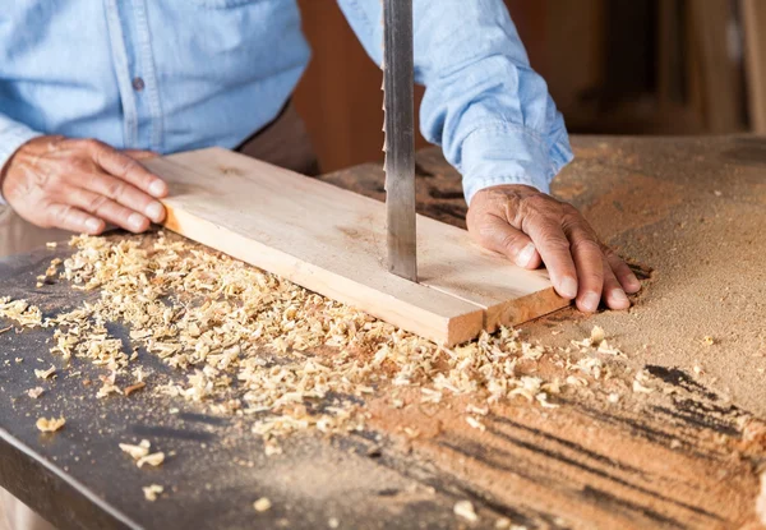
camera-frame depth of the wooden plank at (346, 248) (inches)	41.2
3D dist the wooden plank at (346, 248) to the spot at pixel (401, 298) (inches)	4.0
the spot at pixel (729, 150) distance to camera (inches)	52.2
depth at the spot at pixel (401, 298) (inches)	37.7
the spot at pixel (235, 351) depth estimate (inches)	36.9
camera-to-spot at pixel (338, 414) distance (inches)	34.2
